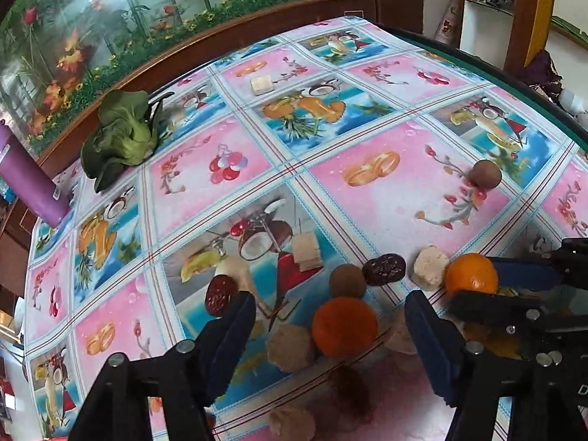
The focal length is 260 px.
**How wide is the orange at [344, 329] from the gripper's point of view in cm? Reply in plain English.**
My estimate is 3.3 cm.

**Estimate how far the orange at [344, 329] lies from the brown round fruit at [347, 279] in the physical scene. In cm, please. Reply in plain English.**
3.2 cm or so.

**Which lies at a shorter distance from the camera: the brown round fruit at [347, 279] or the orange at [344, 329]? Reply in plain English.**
The closer one is the orange.

